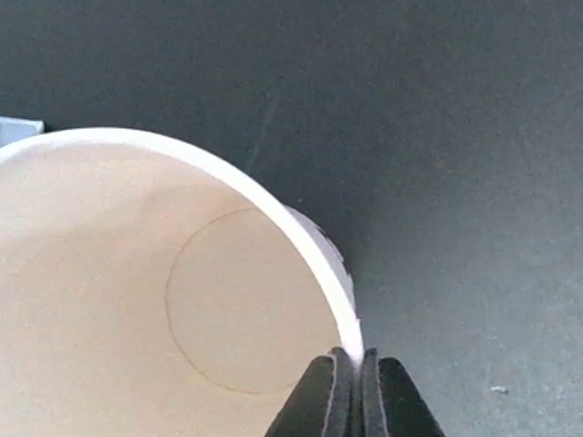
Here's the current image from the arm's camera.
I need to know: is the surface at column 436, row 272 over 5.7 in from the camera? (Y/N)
Y.
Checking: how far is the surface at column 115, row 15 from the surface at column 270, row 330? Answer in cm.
12.8 cm.
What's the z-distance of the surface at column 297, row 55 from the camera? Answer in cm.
20.4 cm.
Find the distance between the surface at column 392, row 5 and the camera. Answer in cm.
19.4 cm.
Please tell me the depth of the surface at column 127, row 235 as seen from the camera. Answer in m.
0.154 m.
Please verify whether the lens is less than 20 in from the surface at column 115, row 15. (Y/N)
Y.
